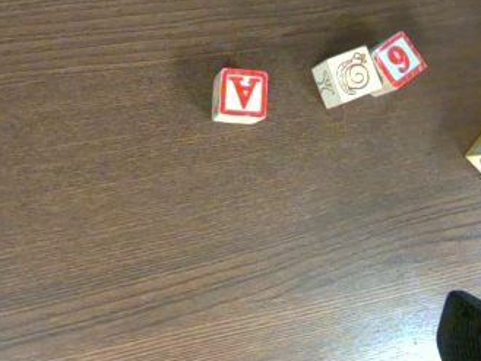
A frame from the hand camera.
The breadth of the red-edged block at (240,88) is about 3.3 centimeters.
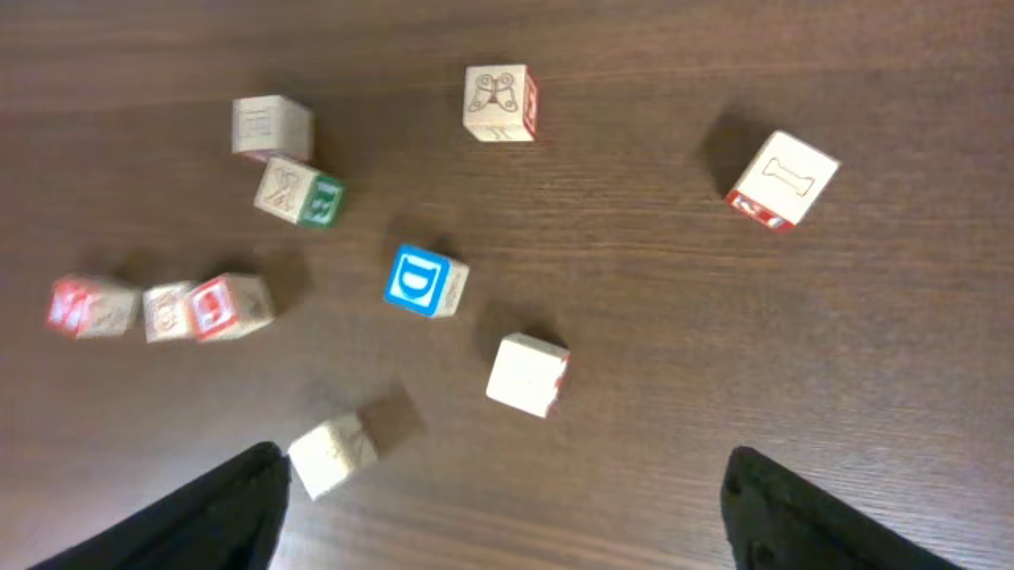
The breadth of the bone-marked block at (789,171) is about 3.0 centimeters.
